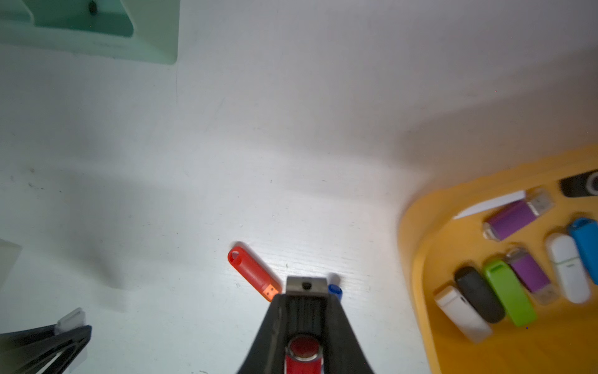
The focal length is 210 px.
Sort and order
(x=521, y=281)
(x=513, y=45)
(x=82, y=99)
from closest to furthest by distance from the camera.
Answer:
1. (x=513, y=45)
2. (x=521, y=281)
3. (x=82, y=99)

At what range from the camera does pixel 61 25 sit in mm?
168

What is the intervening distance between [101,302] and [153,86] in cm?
22.6

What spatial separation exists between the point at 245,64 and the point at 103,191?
0.185 m

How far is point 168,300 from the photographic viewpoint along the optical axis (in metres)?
0.225

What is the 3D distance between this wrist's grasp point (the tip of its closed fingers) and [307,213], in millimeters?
103

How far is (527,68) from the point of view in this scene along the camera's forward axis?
157 millimetres

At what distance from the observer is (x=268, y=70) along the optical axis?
0.180 meters

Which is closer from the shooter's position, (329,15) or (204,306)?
(329,15)

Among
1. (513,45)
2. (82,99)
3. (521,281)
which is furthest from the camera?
(82,99)

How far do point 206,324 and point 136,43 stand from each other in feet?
0.810

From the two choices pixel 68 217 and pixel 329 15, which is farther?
pixel 68 217

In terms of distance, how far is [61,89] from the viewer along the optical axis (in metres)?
0.200

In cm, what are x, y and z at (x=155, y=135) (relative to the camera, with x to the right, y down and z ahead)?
(-13.5, -4.5, 19.8)

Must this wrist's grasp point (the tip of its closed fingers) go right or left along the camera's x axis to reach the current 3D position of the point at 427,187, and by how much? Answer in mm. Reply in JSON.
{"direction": "right", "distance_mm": 110}

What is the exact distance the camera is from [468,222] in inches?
6.99

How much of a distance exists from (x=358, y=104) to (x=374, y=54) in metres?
0.037

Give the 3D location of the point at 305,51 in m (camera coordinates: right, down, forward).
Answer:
(0.006, -0.105, 0.175)

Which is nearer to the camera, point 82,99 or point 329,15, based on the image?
point 329,15

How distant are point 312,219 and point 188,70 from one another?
168 mm

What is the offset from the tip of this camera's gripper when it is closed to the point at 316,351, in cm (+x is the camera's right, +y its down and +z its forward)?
(0.6, 0.7, -1.7)

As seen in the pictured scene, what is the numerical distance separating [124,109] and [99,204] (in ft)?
0.314

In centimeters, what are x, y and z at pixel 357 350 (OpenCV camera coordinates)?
(1.8, 4.6, 6.3)

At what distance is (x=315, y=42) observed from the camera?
17.2cm

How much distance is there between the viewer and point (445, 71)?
0.536 ft

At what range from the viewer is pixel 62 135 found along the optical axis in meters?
0.206

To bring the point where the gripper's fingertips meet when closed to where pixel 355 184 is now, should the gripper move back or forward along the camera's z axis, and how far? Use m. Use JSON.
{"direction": "forward", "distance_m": 0.090}
